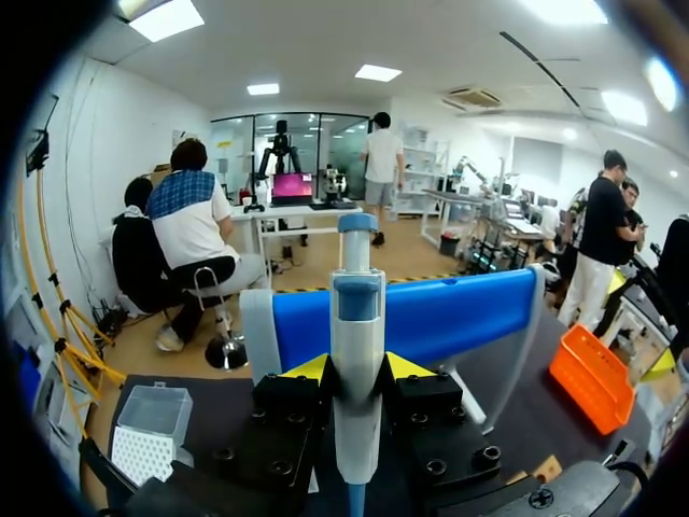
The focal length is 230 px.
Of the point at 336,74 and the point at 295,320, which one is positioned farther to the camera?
the point at 336,74

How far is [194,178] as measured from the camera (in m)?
0.779

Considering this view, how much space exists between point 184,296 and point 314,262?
1642 millimetres

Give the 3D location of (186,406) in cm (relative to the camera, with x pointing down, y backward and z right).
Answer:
(22.3, -24.2, -27.1)

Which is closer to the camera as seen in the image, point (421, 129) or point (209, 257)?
point (209, 257)

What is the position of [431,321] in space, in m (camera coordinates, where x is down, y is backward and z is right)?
(0.040, -0.164, 0.058)

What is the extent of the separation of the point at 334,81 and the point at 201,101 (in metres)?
2.705

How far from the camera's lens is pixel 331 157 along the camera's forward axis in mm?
5038

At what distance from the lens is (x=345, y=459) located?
89 mm

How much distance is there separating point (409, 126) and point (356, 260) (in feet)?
16.107

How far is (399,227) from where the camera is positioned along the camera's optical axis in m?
3.753

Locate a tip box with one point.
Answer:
(145, 427)

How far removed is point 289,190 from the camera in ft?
5.843

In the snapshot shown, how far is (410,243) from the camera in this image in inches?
123.03

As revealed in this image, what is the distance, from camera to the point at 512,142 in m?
4.248

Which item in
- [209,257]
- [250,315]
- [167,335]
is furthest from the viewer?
[167,335]

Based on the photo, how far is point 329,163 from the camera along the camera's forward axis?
200.62 inches

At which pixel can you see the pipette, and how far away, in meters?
(356,302), 0.086 meters

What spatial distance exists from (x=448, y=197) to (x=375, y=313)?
3.120 meters
